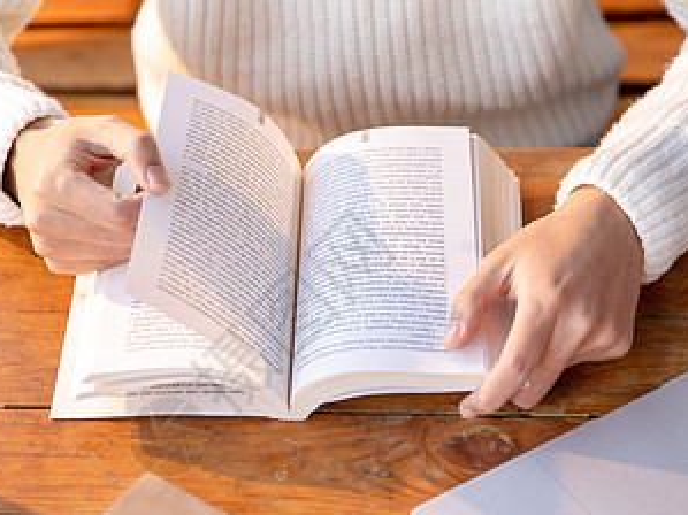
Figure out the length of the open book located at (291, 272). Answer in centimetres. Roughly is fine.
26 cm
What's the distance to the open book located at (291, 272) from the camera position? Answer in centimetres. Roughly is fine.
94 cm
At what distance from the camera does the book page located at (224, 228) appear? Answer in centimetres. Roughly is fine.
91 cm
